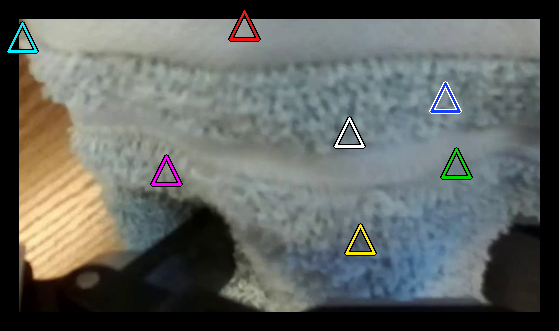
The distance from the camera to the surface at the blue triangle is 4 in.
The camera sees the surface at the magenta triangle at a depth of 5 in.
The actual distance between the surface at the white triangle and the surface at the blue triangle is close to 1 in.
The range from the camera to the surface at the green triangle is 5 in.
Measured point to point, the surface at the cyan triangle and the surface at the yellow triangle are 4 in apart.
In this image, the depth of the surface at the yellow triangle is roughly 5 in.
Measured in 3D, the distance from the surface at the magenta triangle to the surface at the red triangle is 2 in.
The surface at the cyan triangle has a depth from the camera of 5 in.
